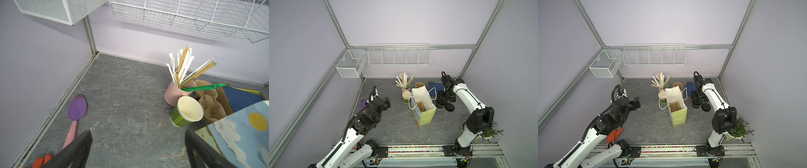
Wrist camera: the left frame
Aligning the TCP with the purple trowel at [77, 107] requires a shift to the left.
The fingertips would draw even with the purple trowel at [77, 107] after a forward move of 25.4 centimetres.
